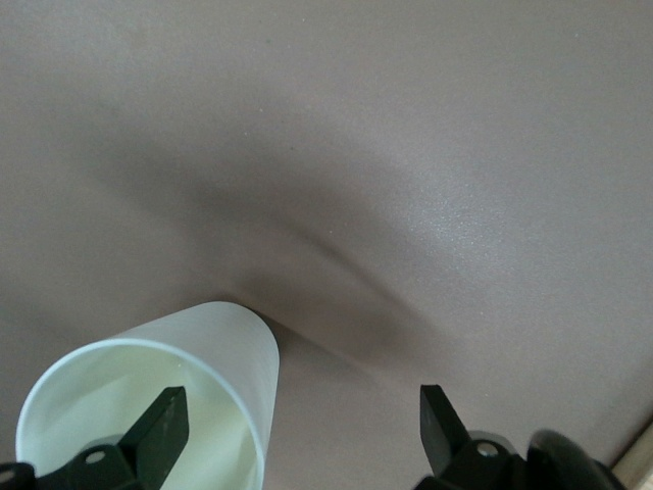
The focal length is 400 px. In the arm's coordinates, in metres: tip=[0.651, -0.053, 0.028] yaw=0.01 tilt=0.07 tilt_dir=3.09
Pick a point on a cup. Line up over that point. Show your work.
Cup: pixel (214, 349)
Going straight down, the gripper lands at: (310, 363)
Gap right in the picture ≈ -0.024 m
Gap up in the picture ≈ 0.031 m
Picture right, in the arm's axes = (cos(yaw), sin(yaw)) = (cos(0.01), sin(0.01)) = (1.000, 0.010)
Picture up, in the arm's axes = (-sin(yaw), cos(yaw)) = (-0.010, 1.000)
Move = gap right × picture right + gap up × picture up = -0.024 × (1.000, 0.010) + 0.031 × (-0.010, 1.000) = (-0.024, 0.031) m
Goal = tip + move = (0.651, -0.053) + (-0.024, 0.031) = (0.627, -0.022) m
Distance to move = √((-0.024)² + 0.031²) = 0.039 m
Already lined up (within 0.02 m)? 0.039 ≥ 0.02, so no
